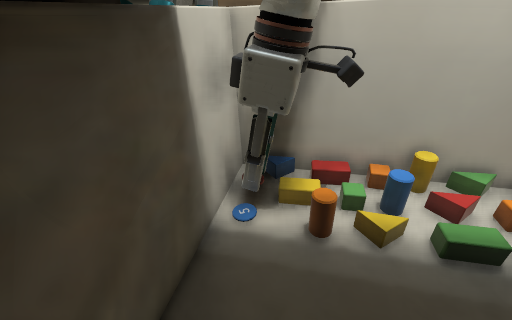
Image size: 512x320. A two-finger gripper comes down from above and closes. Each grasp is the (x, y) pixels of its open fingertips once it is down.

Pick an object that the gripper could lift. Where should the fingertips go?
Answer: [[358, 237], [413, 231]]

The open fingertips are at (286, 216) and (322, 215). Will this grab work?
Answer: No

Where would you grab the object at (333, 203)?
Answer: [[301, 210], [344, 218]]

